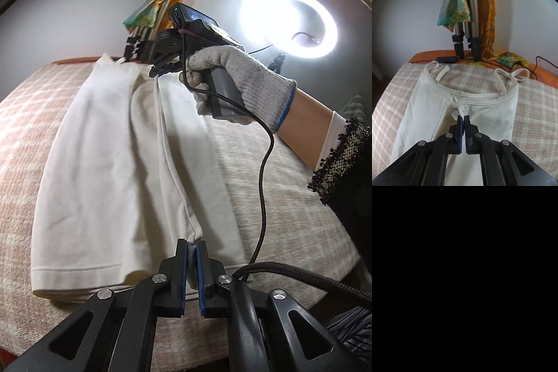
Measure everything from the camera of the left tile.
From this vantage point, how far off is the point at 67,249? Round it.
It's 4 in away.
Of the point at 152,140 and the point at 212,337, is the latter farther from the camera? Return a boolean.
False
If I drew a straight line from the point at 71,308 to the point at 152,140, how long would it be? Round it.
approx 7 in
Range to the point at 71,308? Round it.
It's 3 in away.
